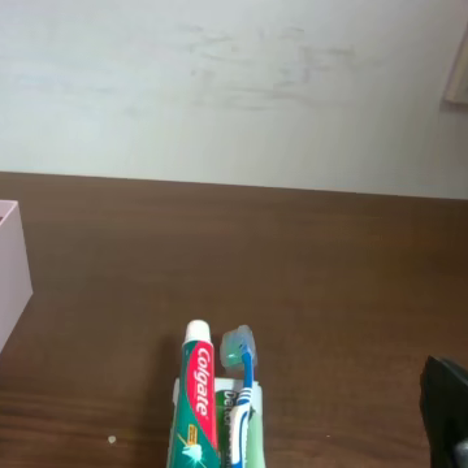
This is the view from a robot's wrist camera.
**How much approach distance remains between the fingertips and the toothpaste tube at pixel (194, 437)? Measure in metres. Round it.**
0.08 m

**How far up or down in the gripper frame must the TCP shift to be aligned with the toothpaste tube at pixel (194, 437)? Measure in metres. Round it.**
down 0.12 m

